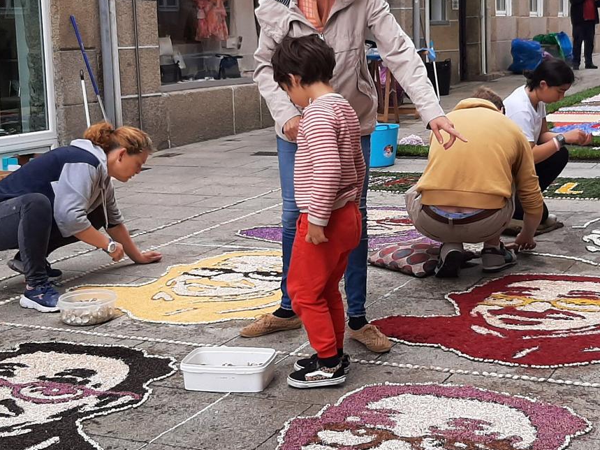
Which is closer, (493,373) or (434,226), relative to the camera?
(493,373)

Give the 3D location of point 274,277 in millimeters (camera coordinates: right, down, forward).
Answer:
(-146, 296, 6257)

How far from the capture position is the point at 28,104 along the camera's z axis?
1084 centimetres

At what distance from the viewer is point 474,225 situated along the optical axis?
561 centimetres

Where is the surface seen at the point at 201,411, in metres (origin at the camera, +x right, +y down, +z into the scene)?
(-0.36, 0.69, 4.09)

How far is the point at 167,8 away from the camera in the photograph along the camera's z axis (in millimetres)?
12820

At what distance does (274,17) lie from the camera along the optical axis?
15.3ft

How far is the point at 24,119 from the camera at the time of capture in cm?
1081

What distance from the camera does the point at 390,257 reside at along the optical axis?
6.33m

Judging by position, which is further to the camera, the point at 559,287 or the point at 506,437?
the point at 559,287

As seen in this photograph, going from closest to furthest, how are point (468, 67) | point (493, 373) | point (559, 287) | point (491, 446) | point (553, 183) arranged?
point (491, 446) < point (493, 373) < point (559, 287) < point (553, 183) < point (468, 67)

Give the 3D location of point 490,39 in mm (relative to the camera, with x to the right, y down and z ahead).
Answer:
(3929, -3818, 21672)

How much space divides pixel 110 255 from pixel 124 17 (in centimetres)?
555

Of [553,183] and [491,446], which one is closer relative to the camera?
[491,446]

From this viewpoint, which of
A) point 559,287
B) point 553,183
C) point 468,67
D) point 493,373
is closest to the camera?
point 493,373

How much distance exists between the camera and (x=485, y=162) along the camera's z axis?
214 inches

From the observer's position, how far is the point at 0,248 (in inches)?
229

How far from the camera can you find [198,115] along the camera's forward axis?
1298 centimetres

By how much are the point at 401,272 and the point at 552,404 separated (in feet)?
7.35

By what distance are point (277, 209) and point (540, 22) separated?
17.9 meters

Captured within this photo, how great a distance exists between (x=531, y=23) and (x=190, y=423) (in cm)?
2157

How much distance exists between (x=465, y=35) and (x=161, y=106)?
10.7 m

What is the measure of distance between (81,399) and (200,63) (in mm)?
9569
